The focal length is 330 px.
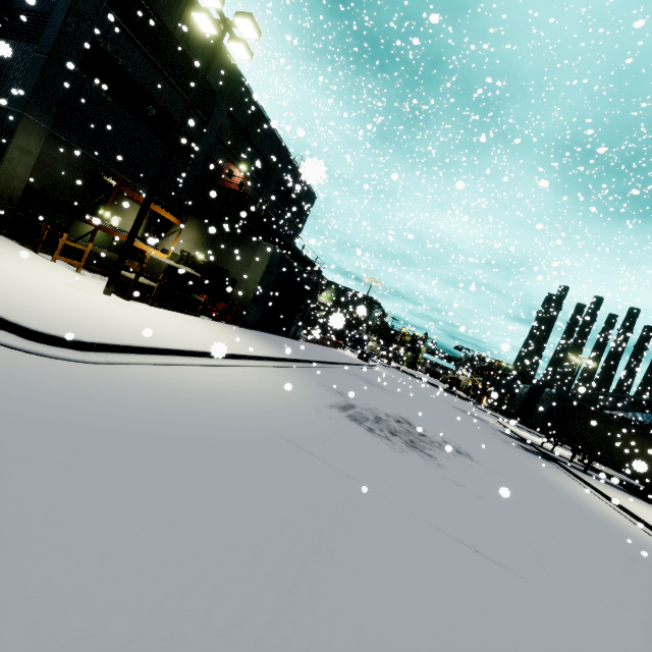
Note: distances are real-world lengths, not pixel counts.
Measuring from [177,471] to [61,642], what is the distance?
194 centimetres

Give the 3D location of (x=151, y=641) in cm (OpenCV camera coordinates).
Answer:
(-107, 194, 200)

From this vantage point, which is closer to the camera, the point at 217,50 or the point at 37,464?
the point at 37,464

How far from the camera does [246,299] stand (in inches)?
718

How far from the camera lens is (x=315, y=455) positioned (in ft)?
19.2

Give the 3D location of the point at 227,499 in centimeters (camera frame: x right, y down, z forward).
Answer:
(-110, 194, 363)

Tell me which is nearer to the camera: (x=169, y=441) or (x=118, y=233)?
(x=169, y=441)

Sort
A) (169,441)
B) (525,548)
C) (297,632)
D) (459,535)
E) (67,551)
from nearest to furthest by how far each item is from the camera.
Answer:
(67,551) < (297,632) < (169,441) < (459,535) < (525,548)

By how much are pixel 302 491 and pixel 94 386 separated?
3434 millimetres

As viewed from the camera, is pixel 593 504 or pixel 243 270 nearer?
pixel 593 504

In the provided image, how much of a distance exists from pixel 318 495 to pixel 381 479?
2.02 meters

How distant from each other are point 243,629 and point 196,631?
34 cm

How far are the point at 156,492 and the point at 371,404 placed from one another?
36.1 feet

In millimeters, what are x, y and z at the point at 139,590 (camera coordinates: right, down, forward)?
(-1298, 1836, 2264)

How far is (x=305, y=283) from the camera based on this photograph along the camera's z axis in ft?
81.9

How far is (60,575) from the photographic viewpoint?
215 centimetres

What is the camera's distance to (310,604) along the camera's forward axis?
108 inches

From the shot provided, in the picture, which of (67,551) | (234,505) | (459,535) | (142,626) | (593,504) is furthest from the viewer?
(593,504)

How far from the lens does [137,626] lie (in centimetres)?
205

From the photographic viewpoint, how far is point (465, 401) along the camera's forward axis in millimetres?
55969

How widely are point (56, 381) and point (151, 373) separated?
186 centimetres

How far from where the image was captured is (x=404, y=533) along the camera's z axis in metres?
4.58

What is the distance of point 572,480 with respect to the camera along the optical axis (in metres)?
17.4
